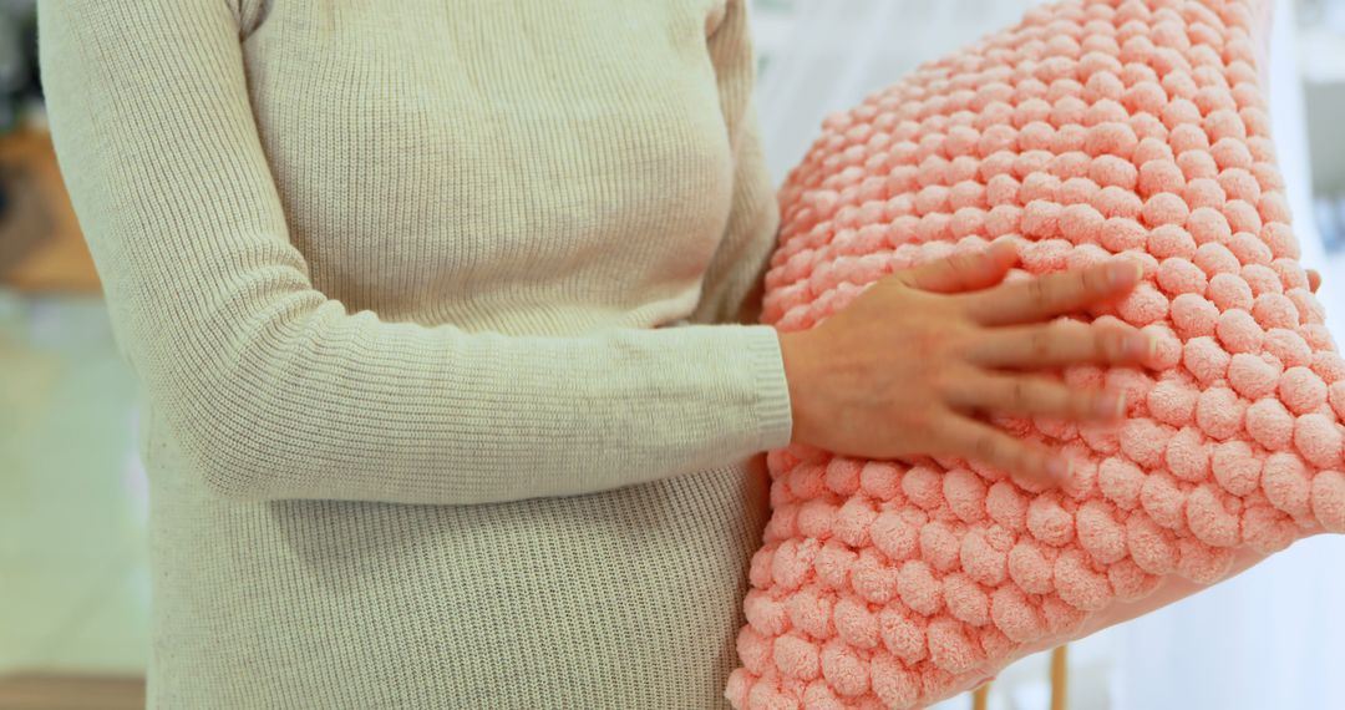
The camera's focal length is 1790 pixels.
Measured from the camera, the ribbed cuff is 870 mm away.
